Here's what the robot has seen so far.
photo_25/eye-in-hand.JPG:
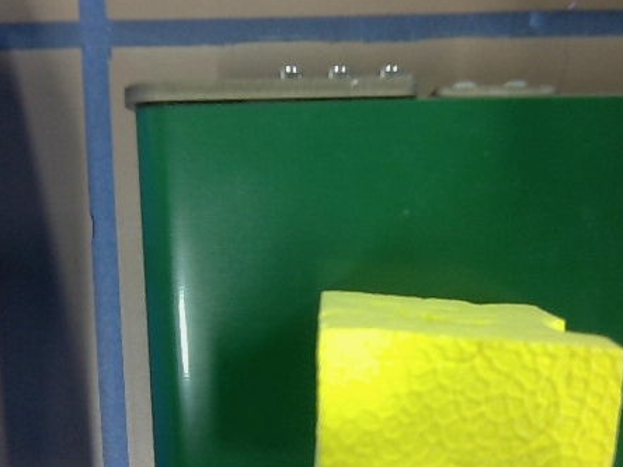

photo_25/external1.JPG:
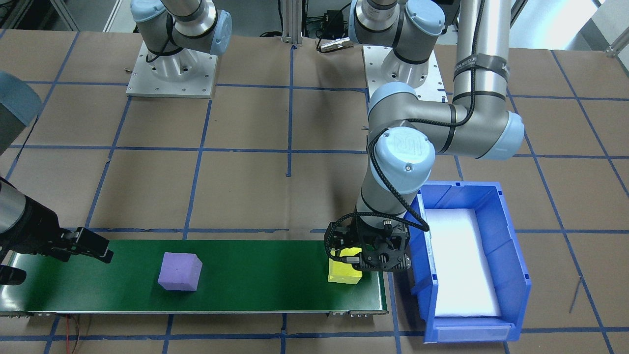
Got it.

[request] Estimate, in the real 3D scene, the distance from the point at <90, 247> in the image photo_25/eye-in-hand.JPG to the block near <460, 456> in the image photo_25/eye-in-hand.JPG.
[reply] 17.4 centimetres
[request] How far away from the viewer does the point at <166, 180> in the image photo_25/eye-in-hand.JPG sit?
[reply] 18.1 centimetres
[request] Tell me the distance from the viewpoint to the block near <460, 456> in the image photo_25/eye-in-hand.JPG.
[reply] 12.8 centimetres
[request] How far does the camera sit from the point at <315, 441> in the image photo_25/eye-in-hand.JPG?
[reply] 17.9 centimetres
